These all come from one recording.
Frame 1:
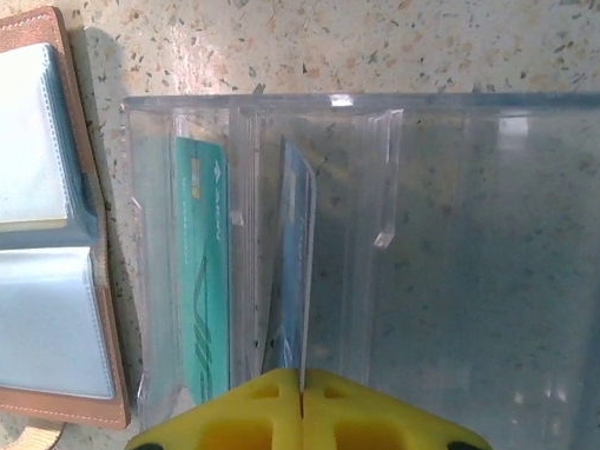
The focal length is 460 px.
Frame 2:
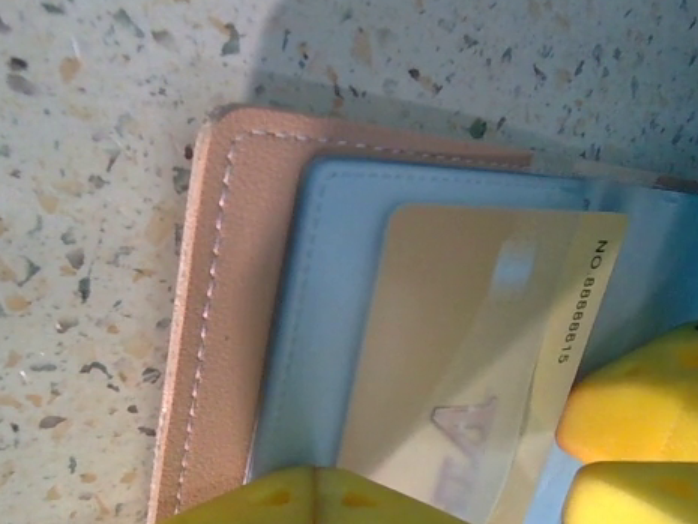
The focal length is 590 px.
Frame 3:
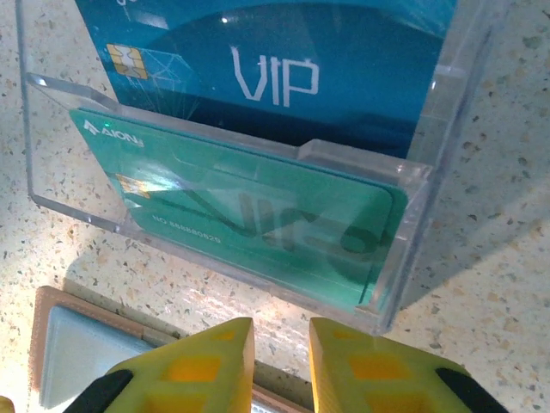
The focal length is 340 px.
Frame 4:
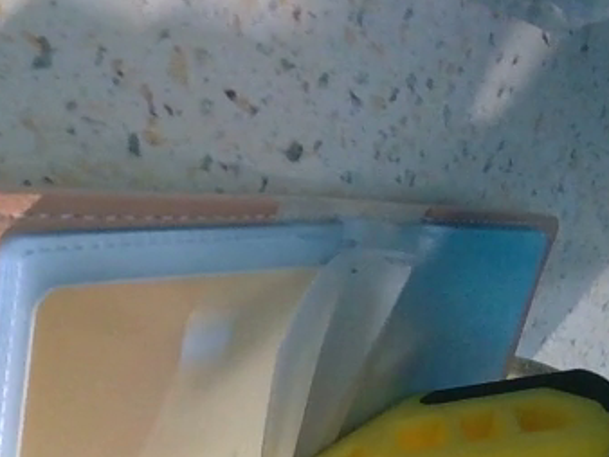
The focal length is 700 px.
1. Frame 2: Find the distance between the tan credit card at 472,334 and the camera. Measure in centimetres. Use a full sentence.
Relative to the camera, the tan credit card at 472,334 sits at a depth of 10.0 centimetres.
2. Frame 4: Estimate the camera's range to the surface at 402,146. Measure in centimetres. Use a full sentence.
The distance from the camera to the surface at 402,146 is 13.6 centimetres.
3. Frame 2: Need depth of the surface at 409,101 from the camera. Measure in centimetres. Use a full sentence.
Looking through the camera, the surface at 409,101 is about 8.9 centimetres away.
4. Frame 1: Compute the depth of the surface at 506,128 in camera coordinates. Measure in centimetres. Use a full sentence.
Measured from the camera, the surface at 506,128 is 12.2 centimetres away.
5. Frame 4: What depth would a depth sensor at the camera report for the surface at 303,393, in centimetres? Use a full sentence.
The range from the camera to the surface at 303,393 is 12.7 centimetres.
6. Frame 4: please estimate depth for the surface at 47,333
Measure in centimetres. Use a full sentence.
Along the camera's viewing axis, the surface at 47,333 is 8.6 centimetres out.
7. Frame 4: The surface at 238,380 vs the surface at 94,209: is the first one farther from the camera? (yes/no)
Yes
